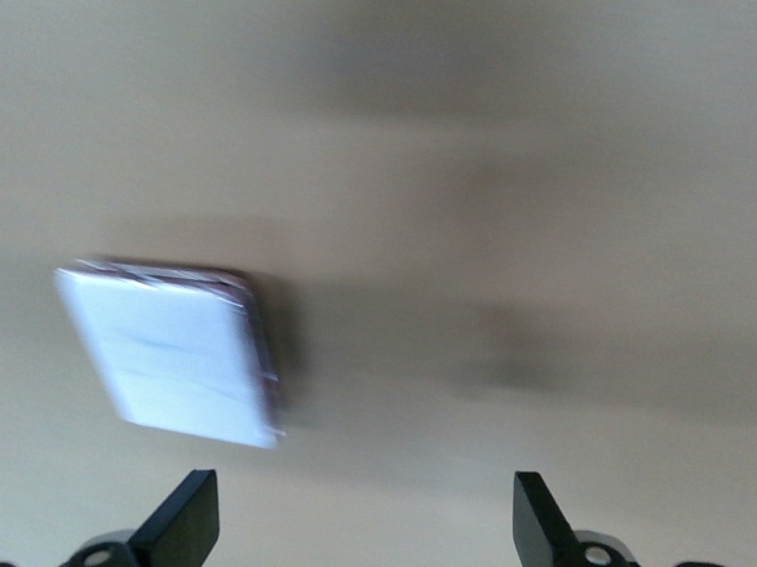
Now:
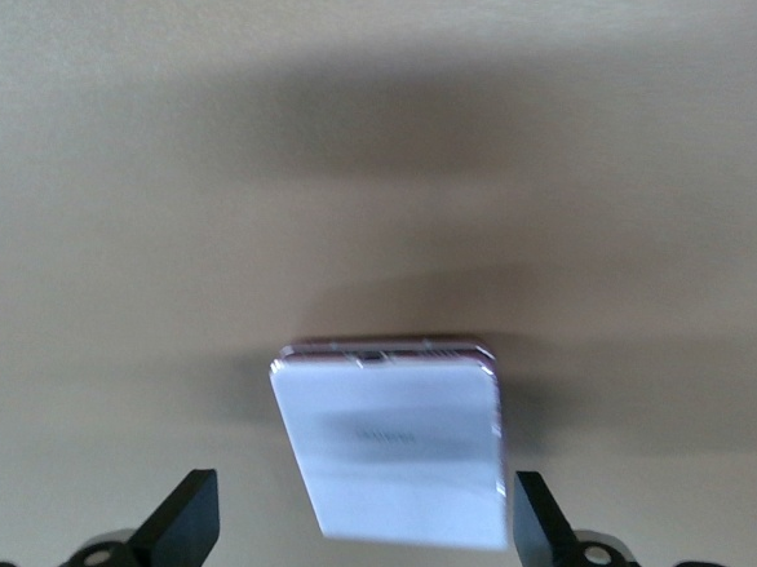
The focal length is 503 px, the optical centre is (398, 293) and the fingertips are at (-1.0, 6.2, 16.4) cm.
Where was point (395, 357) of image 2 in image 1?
[160, 281]
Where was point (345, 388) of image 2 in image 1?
[121, 302]
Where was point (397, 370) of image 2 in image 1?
[162, 292]
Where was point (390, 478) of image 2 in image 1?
[173, 381]
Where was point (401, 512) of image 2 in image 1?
[187, 410]
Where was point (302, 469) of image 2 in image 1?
[97, 364]
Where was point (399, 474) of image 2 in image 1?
[179, 378]
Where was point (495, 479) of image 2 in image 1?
[249, 390]
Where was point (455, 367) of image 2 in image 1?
[207, 293]
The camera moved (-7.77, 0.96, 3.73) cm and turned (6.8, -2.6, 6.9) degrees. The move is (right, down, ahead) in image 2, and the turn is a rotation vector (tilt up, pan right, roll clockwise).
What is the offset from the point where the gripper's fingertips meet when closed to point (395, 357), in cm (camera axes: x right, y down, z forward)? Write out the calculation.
In image 1: (160, 281)
Lens distortion: small
Corrected for the turn = (160, 281) rotated by (-6.8, 2.6, -6.9) degrees = (190, 367)
Shift in x = 190 - 395 = -205 px
Pixels from centre = 190 - 398 = -208 px
Depth = (focal length · move right - pixels from centre · move ahead) / shift = (503 · (-7.77) - (-208) · 3.73) / (-205) = (-3908.31 - (-775.84)) / (-205) = -3132.47 / (-205) = 15.3 cm
Right of the camera = (x - centre x) · depth / focal length = (395 - 398) · 15.3 / 503 = -0.1 cm
Down from the camera = (y - centre y) · depth / focal length = (357 - 293) · 15.3 / 503 = 1.9 cm
From the fingertips = (right, down, depth) - fingertips = (-0.1, 1.9, 15.3) - (-1.0, 6.2, 16.4) = (0.9, -4.3, -1.1) cm
Between the fingers? no
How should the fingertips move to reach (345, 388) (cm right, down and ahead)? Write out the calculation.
In image 1: (121, 302)
Lens distortion: small
Corrected for the turn = (121, 302) rotated by (-6.8, 2.6, -6.9) degrees = (153, 393)
Shift in x = 153 - 345 = -192 px
Pixels from centre = 153 - 398 = -245 px
Depth = (focal length · move right - pixels from centre · move ahead) / shift = (503 · (-7.77) - (-245) · 3.73) / (-192) = (-3908.31 - (-913.85)) / (-192) = -2994.46 / (-192) = 15.6 cm
Right of the camera = (x - centre x) · depth / focal length = (345 - 398) · 15.6 / 503 = -1.6 cm
Down from the camera = (y - centre y) · depth / focal length = (388 - 293) · 15.6 / 503 = 2.9 cm
From the fingertips = (right, down, depth) - fingertips = (-1.6, 2.9, 15.6) - (-1.0, 6.2, 16.4) = (-0.6, -3.3, -0.8) cm
Between the fingers? no
